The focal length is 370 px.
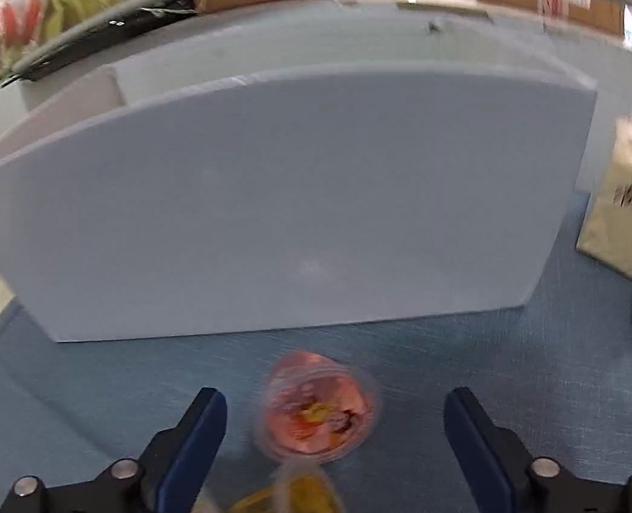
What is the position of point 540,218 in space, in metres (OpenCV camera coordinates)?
(0.092, -0.018, 0.132)

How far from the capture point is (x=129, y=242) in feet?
0.451

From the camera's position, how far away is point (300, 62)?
10.70 inches

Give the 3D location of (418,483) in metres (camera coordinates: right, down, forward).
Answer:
(0.038, 0.085, 0.117)

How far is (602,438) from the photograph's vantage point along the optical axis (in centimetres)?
11.2

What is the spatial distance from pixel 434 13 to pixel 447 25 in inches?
2.86

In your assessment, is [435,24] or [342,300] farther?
[435,24]

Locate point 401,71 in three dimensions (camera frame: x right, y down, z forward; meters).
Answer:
(0.024, -0.055, 0.097)

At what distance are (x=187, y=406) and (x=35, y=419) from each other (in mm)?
102

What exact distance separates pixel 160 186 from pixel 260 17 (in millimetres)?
334

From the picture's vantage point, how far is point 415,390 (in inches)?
5.82

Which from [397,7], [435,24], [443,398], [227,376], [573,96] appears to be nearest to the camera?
[573,96]

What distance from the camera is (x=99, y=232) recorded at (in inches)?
5.24

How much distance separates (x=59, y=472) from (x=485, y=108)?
0.776 ft

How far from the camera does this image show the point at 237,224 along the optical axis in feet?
0.441

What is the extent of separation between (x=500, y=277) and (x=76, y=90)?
312 mm

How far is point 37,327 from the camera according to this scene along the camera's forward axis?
7.89 inches

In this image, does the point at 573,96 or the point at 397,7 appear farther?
the point at 397,7

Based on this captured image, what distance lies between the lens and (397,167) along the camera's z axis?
0.120m

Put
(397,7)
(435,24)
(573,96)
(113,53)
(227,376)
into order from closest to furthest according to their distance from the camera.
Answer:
(573,96)
(227,376)
(435,24)
(397,7)
(113,53)

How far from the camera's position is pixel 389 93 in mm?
102

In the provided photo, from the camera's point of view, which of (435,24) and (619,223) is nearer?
(619,223)

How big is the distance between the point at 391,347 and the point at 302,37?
0.241 metres
